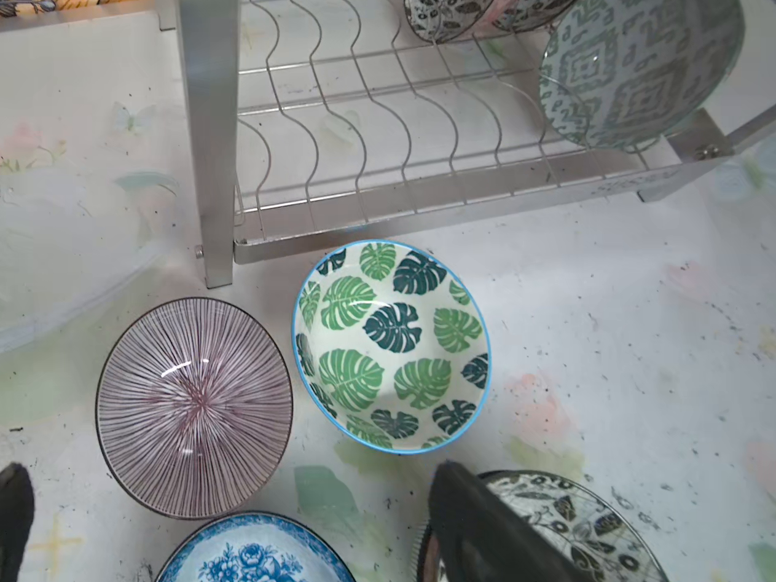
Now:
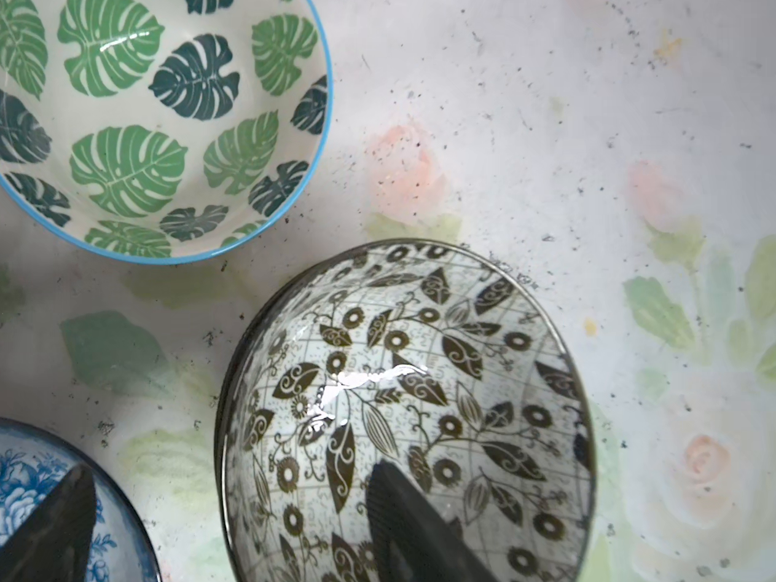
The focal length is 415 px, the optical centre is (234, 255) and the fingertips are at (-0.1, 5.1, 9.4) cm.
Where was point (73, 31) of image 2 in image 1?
[329, 295]
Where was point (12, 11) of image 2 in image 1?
[312, 293]
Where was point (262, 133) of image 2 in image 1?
[436, 371]
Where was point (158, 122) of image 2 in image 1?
[367, 349]
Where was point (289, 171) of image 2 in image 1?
[462, 407]
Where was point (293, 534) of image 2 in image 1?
out of view
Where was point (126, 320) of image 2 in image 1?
[334, 475]
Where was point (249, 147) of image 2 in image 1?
[426, 377]
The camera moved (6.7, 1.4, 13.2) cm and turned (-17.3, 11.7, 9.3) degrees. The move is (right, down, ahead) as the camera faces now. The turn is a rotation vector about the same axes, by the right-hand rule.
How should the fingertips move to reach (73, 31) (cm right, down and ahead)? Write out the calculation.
Same point in image 1: (329, 295)
Lens distortion: small
Without the rotation = (329, 295) rotated by (17.3, -11.7, -9.3) degrees = (238, 160)
Disparity in x = 238 − 73 = 165 px
Pixels from centre = 238 − 234 = 4 px
Depth = (focal length × move right − pixels from centre × move ahead) ÷ disparity = (415 × 6.7 − 4 × 13.2) ÷ 165 = (2780.5 − 52.8) ÷ 165 = 2727.7 ÷ 165 = 16.5 cm
Right of the camera ≈ -6.4 cm
Down from the camera ≈ -8.3 cm
From the fingertips = (right, down, depth) − fingertips = (-6.4, -8.3, 16.5) − (-0.1, 5.1, 9.4) = (-6.3, -13.4, 7.1) cm
Would the fingertips close on that exact spot? no
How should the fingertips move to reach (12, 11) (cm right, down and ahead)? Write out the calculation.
Same point in image 1: (312, 293)
Lens distortion: small
Without the rotation = (312, 293) rotated by (17.3, -11.7, -9.3) degrees = (222, 160)
Disparity in x = 222 − 12 = 210 px
Pixels from centre = 222 − 234 = -12 px
Depth = (focal length × move right − pixels from centre × move ahead) ÷ disparity = (415 × 6.7 − (-12) × 13.2) ÷ 210 = (2780.5 − (-158.4)) ÷ 210 = 2938.9 ÷ 210 = 14.0 cm
Right of the camera ≈ -7.5 cm
Down from the camera ≈ -7.7 cm
From the fingertips = (right, down, depth) − fingertips = (-7.5, -7.7, 14.0) − (-0.1, 5.1, 9.4) = (-7.4, -12.8, 4.6) cm
Would the fingertips close on that exact spot? no
